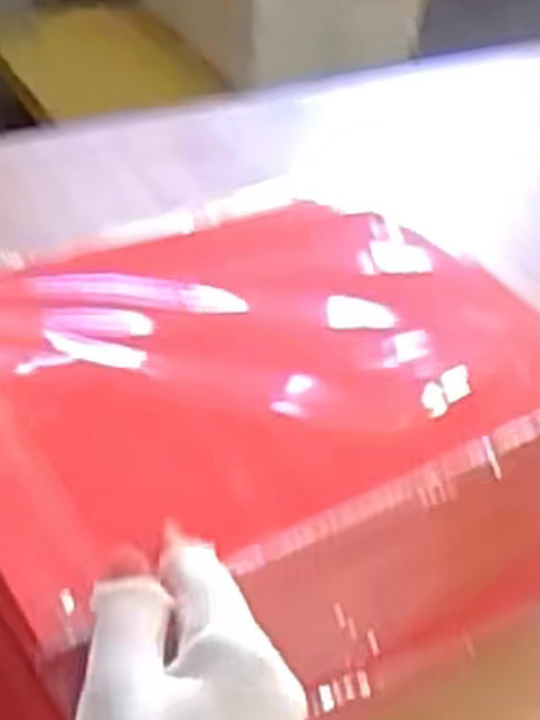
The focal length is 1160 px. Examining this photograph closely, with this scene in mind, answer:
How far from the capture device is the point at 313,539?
1.532 feet

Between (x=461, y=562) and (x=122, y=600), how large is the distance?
20.3cm

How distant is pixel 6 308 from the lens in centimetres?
54.5

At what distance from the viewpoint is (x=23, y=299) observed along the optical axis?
1.803ft

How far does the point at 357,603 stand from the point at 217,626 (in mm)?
140

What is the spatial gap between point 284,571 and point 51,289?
0.186m

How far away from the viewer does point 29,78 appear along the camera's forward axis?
2826mm

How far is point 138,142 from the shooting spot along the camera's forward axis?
996 mm

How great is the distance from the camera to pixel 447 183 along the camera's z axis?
1.034m

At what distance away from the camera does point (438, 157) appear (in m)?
1.058

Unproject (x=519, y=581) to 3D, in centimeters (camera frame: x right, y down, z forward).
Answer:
(12.4, 11.1, 58.3)

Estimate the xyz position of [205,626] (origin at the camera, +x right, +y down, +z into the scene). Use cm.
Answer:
(-2.2, 8.9, 39.1)

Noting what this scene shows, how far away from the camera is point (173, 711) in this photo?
14.50 inches

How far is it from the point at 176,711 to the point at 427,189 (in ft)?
2.396

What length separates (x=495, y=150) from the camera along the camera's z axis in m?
1.065

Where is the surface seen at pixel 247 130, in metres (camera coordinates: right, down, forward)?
(-0.020, -0.205, 1.026)

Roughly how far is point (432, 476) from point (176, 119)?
605 mm

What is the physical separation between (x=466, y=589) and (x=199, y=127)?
22.84 inches
